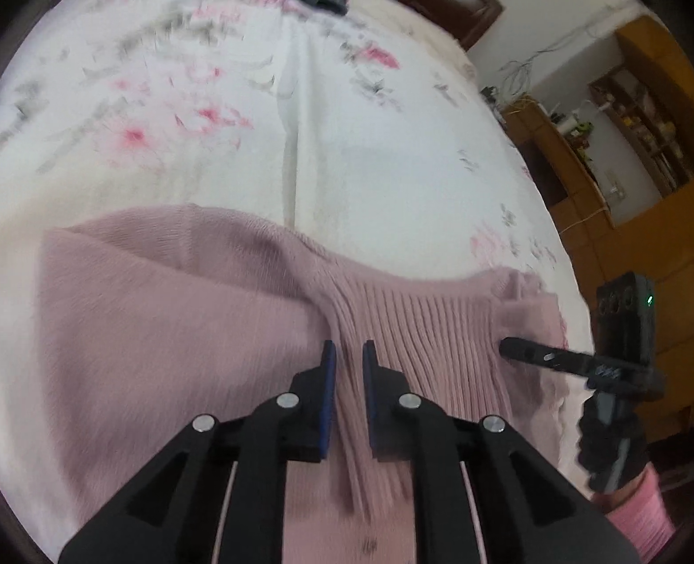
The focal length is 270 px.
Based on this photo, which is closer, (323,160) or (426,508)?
(426,508)

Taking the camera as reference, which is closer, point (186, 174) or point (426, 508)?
point (426, 508)

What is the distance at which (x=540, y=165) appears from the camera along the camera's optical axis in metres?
1.381

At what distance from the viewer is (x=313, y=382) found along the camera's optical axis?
91 mm

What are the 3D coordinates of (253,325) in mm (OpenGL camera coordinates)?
(-47, -22, -131)

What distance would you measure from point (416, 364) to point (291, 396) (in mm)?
109

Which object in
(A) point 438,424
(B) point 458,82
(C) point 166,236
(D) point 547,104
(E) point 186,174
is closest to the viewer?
(A) point 438,424

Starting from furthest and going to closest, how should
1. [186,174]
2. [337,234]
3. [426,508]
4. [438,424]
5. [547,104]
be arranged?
[547,104] → [337,234] → [186,174] → [438,424] → [426,508]

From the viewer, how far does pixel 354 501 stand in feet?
0.372

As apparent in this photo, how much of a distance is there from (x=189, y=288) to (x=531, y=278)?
0.350 m

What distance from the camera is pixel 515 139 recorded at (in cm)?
151.6

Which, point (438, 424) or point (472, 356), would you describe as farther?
point (472, 356)

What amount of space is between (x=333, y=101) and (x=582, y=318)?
0.686 metres

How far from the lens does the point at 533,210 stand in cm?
48.4

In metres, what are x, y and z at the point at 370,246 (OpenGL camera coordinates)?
(0.018, 0.027, -0.206)

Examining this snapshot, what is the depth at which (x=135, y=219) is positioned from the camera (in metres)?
0.112

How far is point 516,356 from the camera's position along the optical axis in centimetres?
19.4

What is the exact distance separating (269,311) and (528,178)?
3.027 ft

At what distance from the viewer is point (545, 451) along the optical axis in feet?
0.680

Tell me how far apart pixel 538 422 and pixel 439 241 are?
0.234m

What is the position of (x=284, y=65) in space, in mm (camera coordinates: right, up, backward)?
(-77, 262, -246)

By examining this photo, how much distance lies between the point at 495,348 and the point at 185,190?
0.881 feet

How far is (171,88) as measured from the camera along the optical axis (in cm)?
15.4
